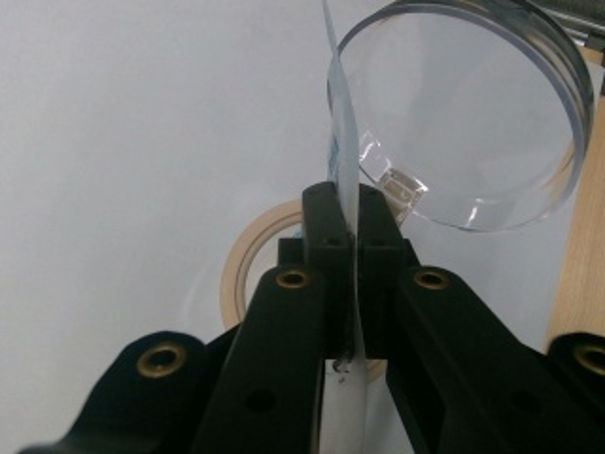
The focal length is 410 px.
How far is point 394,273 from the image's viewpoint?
88 mm

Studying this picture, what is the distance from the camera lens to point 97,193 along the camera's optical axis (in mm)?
273

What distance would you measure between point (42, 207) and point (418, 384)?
0.915 feet

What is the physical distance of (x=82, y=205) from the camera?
27.1 cm

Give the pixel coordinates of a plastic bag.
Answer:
(345, 152)

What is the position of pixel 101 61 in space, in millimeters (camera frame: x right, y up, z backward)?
(-145, 120, -298)

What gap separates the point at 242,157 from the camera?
0.28 meters

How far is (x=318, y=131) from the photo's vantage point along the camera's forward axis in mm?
284

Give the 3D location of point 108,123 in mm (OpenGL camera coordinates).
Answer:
(-134, 71, -286)

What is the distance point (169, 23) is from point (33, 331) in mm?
231

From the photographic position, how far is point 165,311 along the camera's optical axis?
0.25 metres

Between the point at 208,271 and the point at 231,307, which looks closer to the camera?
the point at 231,307

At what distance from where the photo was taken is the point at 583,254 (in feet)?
0.91

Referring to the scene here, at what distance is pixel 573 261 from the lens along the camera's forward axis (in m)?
0.28

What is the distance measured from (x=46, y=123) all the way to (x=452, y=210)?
27.8 cm

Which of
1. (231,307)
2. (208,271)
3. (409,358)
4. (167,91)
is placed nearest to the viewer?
(409,358)

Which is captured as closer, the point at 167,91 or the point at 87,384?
the point at 87,384

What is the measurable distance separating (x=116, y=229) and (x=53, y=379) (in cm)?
9.5
